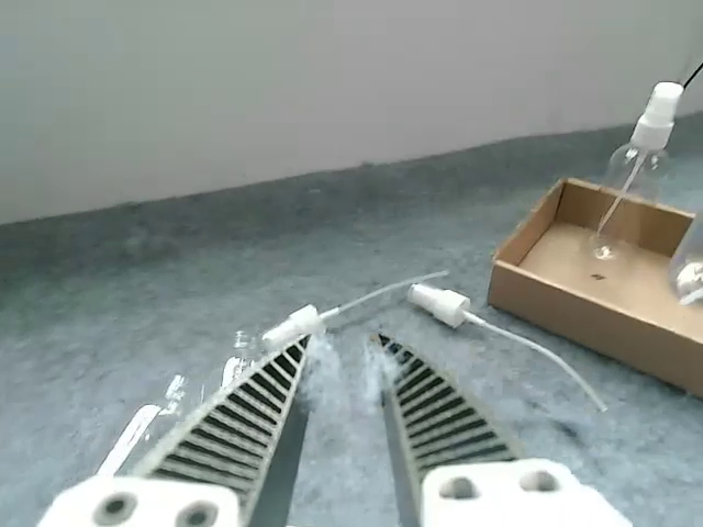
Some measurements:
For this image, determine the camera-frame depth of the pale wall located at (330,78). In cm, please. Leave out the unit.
48.3
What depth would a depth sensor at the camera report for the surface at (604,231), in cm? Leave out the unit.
40.2
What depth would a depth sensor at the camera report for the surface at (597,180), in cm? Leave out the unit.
50.4
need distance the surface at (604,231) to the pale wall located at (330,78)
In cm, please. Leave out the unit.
28.4
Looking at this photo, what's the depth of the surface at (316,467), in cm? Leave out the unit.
27.2
